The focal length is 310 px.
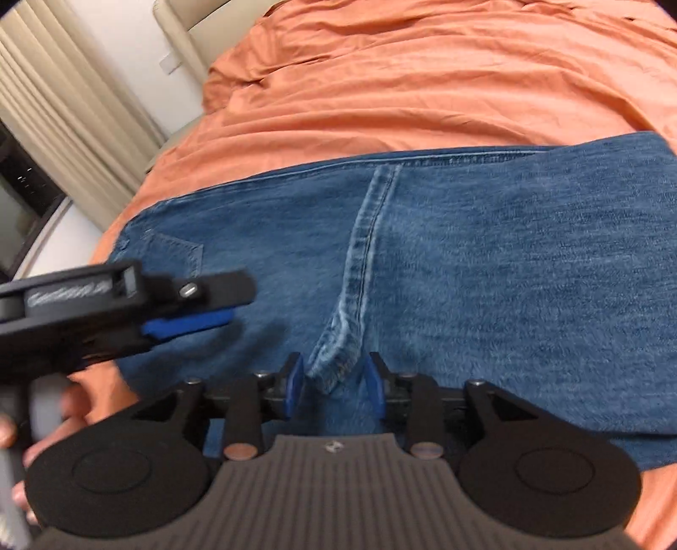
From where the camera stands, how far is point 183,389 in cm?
8.1

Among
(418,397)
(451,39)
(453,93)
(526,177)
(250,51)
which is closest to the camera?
(418,397)

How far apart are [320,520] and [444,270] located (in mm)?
158

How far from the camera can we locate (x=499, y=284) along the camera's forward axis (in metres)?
0.160

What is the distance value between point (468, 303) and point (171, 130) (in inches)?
69.20

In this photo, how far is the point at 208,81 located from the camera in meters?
0.781

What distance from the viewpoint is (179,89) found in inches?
45.19

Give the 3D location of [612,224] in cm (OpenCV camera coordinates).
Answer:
(16.5, -3.9, 13.9)

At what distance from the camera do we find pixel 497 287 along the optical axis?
0.523ft

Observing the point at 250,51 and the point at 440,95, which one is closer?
the point at 440,95

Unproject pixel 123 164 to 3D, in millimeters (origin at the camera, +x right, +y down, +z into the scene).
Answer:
(-985, -550, 1085)

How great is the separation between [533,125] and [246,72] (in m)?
0.776

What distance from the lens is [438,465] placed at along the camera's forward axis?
51 mm

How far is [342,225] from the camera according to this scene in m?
0.224

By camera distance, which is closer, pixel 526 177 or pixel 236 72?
pixel 526 177

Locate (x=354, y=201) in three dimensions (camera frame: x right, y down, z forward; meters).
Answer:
(0.008, -0.064, 0.230)

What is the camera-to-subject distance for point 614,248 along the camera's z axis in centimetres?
13.3

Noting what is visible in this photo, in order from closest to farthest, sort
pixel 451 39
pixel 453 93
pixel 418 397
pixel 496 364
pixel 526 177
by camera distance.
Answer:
pixel 418 397, pixel 496 364, pixel 526 177, pixel 453 93, pixel 451 39

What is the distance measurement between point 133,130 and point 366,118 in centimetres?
149.5

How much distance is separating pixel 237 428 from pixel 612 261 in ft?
0.642

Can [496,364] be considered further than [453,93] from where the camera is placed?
No

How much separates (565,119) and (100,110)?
1.697 meters

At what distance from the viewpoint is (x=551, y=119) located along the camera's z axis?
219mm
